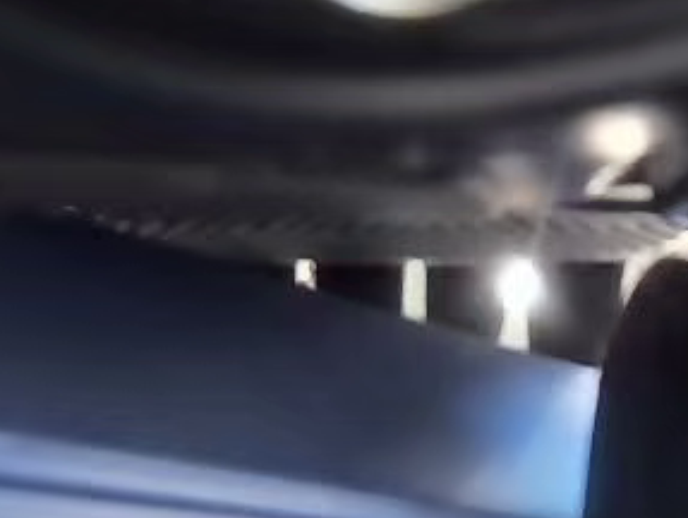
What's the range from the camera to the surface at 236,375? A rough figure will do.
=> Close to 0.07m.
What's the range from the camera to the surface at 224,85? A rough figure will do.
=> Close to 0.05m.
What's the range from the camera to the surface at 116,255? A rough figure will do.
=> Close to 0.08m.
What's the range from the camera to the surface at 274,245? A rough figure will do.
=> Close to 0.08m.
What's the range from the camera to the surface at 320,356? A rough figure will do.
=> Close to 0.08m.
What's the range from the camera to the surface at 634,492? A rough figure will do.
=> Close to 0.06m.
